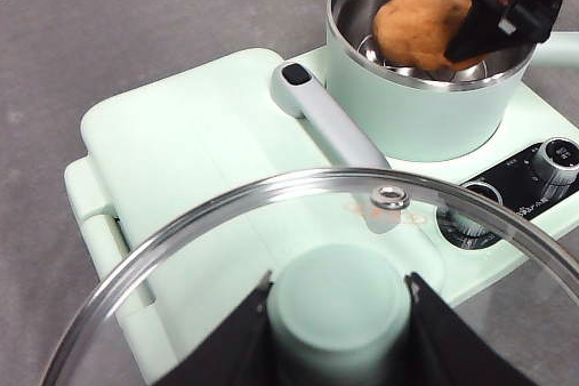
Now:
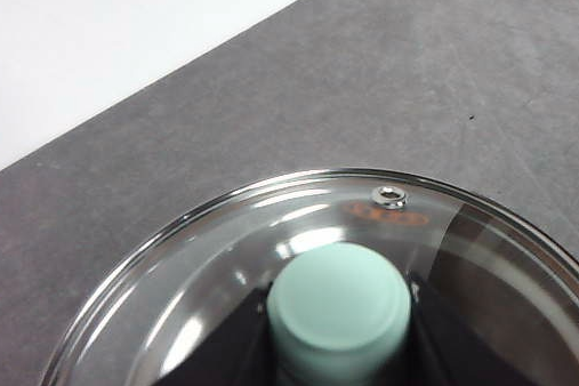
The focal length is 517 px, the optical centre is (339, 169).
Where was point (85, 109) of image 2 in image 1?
out of view
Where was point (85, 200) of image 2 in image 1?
out of view
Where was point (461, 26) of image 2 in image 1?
out of view
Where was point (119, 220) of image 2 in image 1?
out of view
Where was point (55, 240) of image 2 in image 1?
out of view
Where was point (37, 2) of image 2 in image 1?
out of view
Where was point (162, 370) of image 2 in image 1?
on the gripper
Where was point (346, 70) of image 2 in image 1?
out of view
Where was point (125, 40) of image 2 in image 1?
out of view
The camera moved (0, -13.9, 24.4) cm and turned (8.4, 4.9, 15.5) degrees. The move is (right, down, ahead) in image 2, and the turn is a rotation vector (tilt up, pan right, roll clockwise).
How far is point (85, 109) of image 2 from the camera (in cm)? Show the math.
Match in image 1: out of view, so can't triangulate
Depth by eye ≈ 49.3 cm
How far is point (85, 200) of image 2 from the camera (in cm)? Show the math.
Match in image 1: out of view, so can't triangulate
Depth by eye ≈ 42.1 cm
